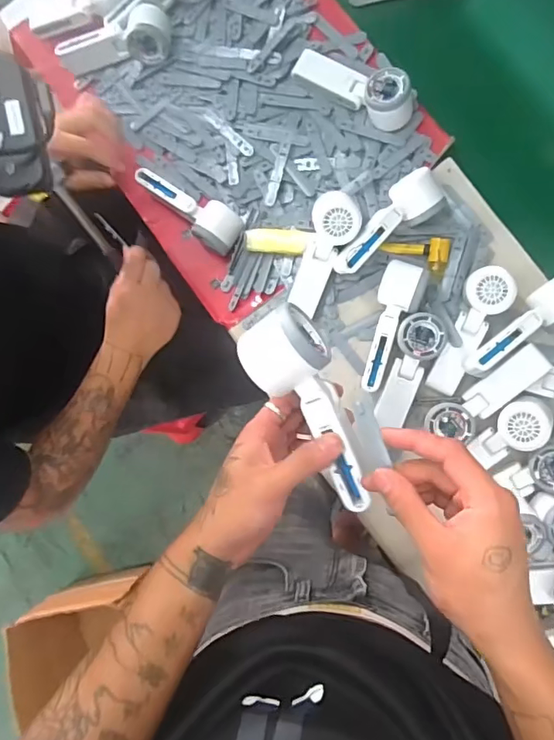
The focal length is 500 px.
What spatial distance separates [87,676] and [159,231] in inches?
21.94

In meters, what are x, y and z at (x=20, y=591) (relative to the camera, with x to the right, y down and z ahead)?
(-0.770, 0.668, 1.570)

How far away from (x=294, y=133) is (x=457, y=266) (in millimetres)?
290

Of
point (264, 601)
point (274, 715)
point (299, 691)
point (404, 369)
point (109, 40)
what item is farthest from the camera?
point (109, 40)

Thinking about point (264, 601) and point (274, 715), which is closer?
point (274, 715)

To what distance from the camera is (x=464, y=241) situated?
0.634m

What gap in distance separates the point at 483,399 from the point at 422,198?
0.259 meters

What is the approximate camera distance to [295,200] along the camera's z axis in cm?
68.2

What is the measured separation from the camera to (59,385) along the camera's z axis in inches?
32.53

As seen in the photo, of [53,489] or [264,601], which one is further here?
[53,489]

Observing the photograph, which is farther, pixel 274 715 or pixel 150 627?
pixel 150 627

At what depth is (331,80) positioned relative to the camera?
0.658 metres

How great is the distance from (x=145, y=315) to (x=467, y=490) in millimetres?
455

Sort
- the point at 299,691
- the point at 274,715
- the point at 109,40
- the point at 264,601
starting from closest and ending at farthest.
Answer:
the point at 274,715
the point at 299,691
the point at 264,601
the point at 109,40

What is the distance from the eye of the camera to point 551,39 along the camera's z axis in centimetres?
83.4

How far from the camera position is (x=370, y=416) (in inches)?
14.33

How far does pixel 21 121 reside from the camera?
0.394m

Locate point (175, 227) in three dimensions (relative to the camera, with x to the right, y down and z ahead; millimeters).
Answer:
(-142, -203, 715)

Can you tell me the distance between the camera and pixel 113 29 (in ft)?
2.340

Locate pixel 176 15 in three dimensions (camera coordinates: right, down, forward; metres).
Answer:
(-0.145, -0.514, 0.728)

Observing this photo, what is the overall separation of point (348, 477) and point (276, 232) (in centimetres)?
40.0

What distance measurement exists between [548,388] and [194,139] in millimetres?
583

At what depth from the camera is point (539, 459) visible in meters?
0.575
